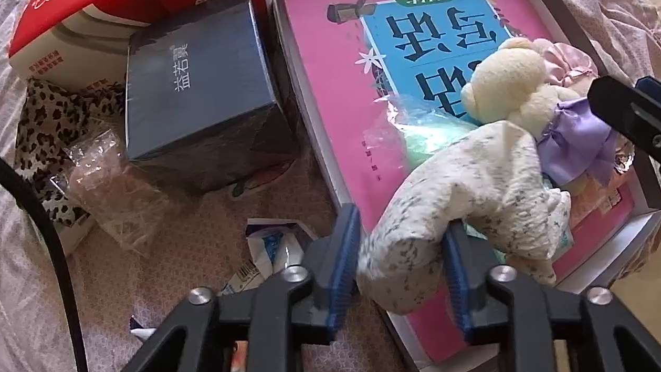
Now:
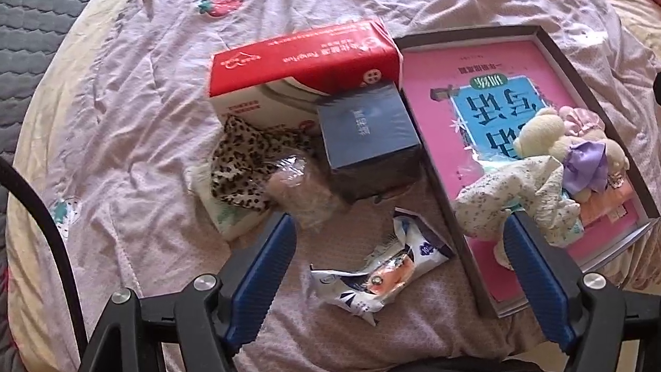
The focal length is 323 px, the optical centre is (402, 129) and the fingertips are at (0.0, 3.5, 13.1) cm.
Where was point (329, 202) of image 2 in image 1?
[153, 205]
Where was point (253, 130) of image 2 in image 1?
[59, 97]
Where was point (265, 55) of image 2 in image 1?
out of view
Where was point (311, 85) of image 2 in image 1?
[119, 13]
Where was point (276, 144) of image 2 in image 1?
[95, 111]
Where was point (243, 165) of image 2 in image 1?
[49, 154]
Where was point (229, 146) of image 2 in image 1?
[29, 128]
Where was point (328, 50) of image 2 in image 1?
out of view
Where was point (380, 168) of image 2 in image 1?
[215, 148]
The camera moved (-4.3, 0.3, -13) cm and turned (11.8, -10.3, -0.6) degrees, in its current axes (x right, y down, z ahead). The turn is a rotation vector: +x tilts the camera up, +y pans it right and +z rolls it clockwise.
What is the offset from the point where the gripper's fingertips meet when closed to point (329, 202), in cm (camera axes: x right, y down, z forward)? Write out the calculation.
Match in image 1: (153, 205)
Lens distortion: too large to triangulate
Depth ≈ 26.7 cm
Right of the camera ≈ -6.2 cm
Down from the camera ≈ 6.3 cm
Offset = (right, down, depth) − fingertips = (-6.2, 6.3, 26.7) − (0.0, 3.5, 13.1) = (-6.2, 2.8, 13.6) cm
Between the fingers? no
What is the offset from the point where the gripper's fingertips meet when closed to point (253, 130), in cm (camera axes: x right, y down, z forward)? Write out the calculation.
Match in image 1: (59, 97)
Lens distortion: too large to triangulate
Depth ≈ 27.1 cm
Right of the camera ≈ -13.5 cm
Down from the camera ≈ 0.1 cm
Offset = (right, down, depth) − fingertips = (-13.5, 0.1, 27.1) − (0.0, 3.5, 13.1) = (-13.5, -3.4, 14.0) cm
Between the fingers? no
